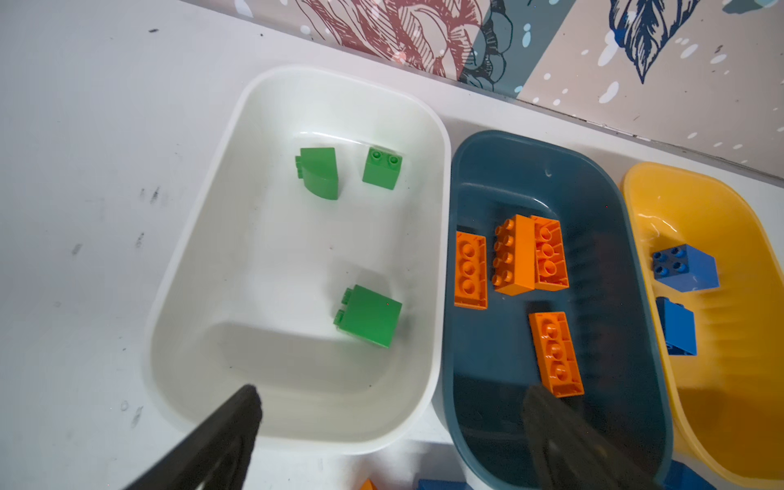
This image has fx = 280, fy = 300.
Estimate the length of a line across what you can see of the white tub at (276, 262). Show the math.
Physical size: about 16.2 cm
Edge pixels: (184, 230), (441, 299)
Size in pixels = sqrt((441 - 184)^2 + (299 - 230)^2) = 266 px
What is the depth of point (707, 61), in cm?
32.7
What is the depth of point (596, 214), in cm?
26.2
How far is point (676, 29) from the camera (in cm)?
30.5
